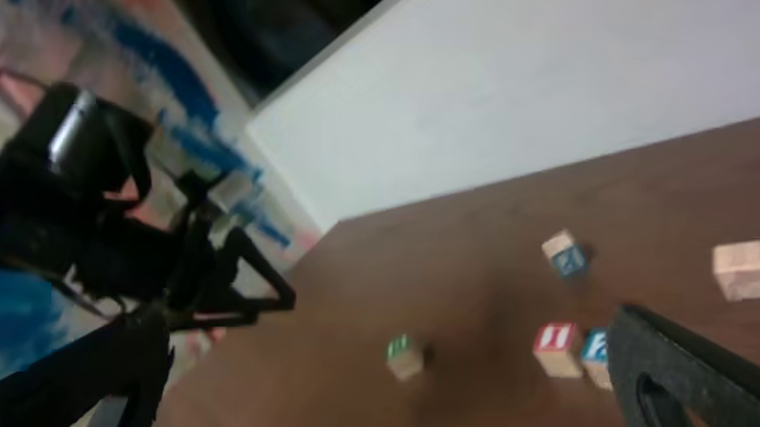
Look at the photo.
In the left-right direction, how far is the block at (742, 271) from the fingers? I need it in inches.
Right 10.2 inches

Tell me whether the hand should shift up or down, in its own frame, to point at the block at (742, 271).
Down

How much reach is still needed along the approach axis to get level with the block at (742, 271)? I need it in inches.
7.6 inches

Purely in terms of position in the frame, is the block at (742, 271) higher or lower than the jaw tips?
Higher

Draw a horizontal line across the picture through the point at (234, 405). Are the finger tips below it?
No

